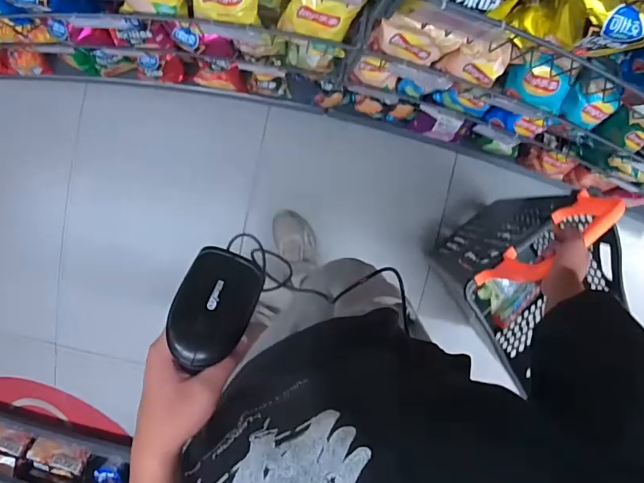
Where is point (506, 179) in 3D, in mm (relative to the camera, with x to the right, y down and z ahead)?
(552, -198, 1382)

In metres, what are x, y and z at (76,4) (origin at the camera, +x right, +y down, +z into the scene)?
(-0.383, -0.403, 0.653)

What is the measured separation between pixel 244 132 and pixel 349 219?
1.343 feet

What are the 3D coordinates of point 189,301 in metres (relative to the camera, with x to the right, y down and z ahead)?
(-0.108, 0.048, 0.384)

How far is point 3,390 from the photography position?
4.593 ft

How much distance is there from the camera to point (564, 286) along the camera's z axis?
2.119 ft

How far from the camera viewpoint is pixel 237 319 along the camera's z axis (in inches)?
15.46

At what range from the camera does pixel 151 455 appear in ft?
1.241

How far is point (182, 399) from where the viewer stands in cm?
38.6

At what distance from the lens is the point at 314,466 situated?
30.0 centimetres

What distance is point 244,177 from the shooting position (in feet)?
4.694

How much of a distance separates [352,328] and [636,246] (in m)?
1.634

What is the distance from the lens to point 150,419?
1.267 feet

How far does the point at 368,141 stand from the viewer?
142.9 centimetres
